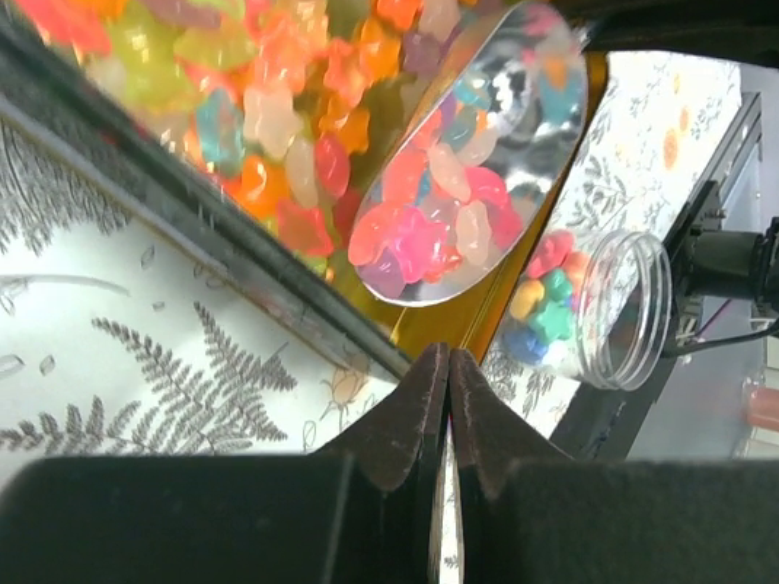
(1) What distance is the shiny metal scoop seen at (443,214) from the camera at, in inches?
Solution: About 6.9 in.
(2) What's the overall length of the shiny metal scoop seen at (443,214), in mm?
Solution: About 111 mm.
